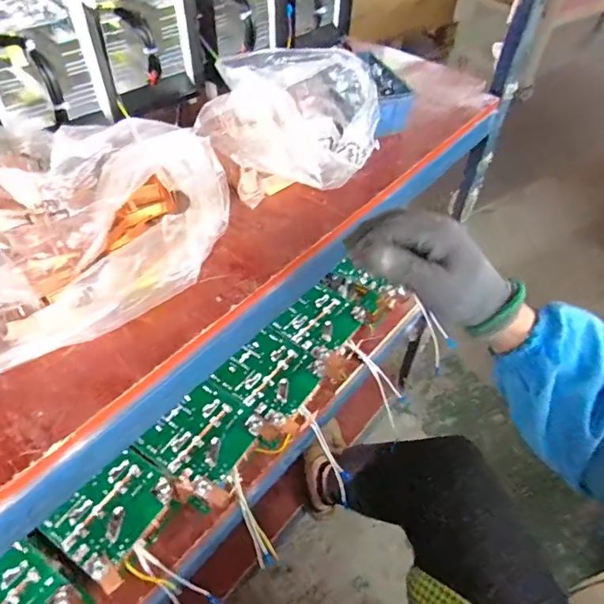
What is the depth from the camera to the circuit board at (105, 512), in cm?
56.2
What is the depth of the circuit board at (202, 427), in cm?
62.4
